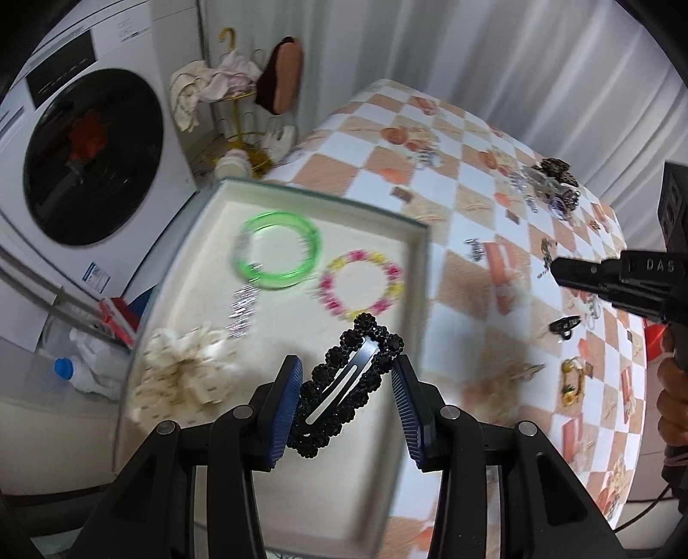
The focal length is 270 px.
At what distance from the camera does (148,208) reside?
2.259 feet

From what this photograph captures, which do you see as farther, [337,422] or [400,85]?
[400,85]

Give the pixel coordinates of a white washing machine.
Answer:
(85, 159)

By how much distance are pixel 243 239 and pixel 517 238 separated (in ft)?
1.120

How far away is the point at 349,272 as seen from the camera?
23.8 cm

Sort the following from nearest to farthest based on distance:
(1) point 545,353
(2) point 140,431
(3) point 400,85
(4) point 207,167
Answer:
(2) point 140,431 → (1) point 545,353 → (3) point 400,85 → (4) point 207,167

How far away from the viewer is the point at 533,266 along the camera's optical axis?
0.291 m

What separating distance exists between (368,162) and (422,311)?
217 millimetres

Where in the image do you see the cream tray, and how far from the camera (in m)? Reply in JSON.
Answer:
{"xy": [266, 479], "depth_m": 0.160}

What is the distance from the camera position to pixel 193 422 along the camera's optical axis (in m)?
0.158

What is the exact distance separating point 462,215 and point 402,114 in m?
0.246

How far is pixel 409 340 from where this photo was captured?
0.206 metres

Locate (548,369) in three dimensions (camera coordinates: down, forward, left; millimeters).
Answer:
(88, 233, -233)

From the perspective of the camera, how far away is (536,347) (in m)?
0.242

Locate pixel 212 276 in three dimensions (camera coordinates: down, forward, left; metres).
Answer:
(-0.016, 0.219, 0.122)

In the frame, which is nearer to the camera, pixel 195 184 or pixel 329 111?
pixel 329 111

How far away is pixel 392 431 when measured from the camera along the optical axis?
182 millimetres

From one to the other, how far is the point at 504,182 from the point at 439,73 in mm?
452

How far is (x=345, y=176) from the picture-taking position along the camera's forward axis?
296 millimetres

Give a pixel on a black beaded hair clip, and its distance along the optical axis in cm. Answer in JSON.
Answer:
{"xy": [348, 387], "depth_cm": 11.6}
